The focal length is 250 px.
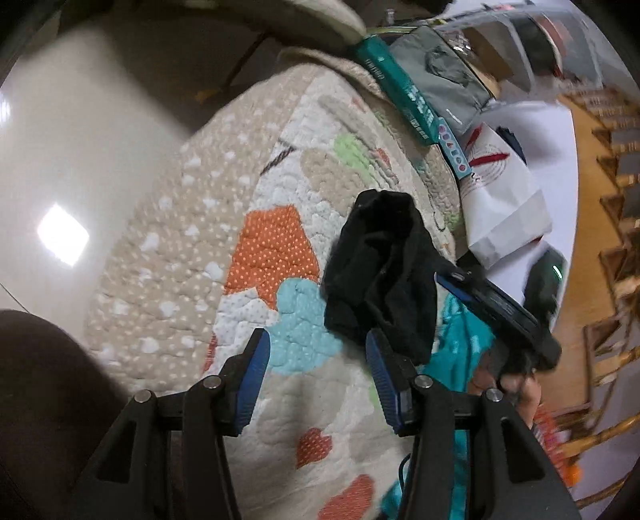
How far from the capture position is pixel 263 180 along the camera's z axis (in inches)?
8.55

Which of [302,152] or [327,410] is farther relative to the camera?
[302,152]

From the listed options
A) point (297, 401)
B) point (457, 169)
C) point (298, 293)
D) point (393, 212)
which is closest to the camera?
point (297, 401)

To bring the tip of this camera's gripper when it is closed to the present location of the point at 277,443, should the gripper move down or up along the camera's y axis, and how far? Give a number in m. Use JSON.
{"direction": "down", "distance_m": 0.101}

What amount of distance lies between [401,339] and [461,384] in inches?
11.21

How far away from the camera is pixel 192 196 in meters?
0.18

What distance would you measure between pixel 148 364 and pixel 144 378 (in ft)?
0.03

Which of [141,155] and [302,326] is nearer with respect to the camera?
[302,326]

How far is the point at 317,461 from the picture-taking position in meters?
0.18

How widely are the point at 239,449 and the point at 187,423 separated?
11.8cm

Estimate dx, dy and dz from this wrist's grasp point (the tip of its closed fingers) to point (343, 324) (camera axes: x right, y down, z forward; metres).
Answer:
(0.023, 0.016, 0.094)

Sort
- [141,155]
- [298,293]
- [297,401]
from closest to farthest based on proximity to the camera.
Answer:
1. [297,401]
2. [298,293]
3. [141,155]

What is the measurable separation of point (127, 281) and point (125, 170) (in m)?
0.42

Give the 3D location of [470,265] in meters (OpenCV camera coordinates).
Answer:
(0.520, -0.013, 0.732)

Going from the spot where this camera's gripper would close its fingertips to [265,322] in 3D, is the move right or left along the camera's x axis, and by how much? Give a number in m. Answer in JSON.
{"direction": "left", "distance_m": 0.040}

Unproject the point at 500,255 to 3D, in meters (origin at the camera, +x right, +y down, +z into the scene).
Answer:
(0.601, -0.047, 0.654)

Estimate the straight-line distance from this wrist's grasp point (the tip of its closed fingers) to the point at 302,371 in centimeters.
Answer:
8.0

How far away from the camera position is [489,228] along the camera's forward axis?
630mm

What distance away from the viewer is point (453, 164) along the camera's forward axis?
0.66m

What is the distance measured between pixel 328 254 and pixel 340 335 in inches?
3.21

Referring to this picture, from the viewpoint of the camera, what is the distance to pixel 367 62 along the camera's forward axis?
406mm

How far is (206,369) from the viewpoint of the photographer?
14.1 cm

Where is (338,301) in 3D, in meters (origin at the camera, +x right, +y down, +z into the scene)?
(0.018, 0.030, 0.229)

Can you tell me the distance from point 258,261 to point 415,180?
503 millimetres

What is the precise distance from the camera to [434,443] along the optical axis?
0.159 feet

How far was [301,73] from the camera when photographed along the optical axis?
32.9 cm

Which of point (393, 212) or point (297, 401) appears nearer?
point (297, 401)
